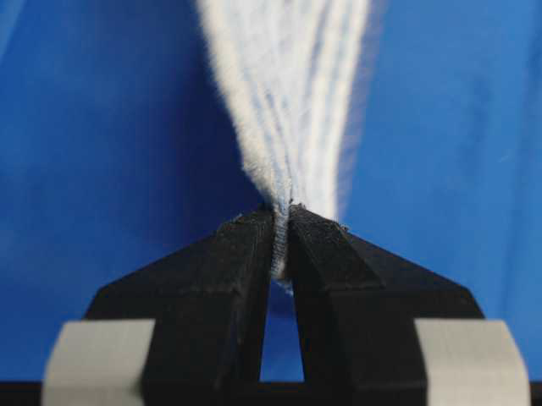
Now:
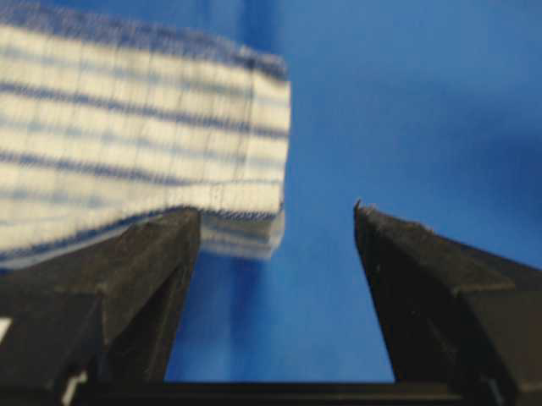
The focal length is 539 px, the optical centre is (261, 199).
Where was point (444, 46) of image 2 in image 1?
out of view
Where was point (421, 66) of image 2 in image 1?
out of view
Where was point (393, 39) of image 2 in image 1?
out of view
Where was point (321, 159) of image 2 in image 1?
out of view
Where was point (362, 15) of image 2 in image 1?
out of view
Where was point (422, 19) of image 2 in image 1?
out of view
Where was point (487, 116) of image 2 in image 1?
out of view
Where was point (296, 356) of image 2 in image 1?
out of view
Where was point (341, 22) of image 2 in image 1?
out of view
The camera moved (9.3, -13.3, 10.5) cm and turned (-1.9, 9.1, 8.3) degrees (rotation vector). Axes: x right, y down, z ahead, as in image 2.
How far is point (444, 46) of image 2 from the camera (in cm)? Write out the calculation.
In image 1: out of view, so can't triangulate
Depth by eye ≈ 26.6 cm
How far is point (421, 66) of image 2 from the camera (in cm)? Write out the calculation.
In image 1: out of view, so can't triangulate
Depth by eye ≈ 26.1 cm
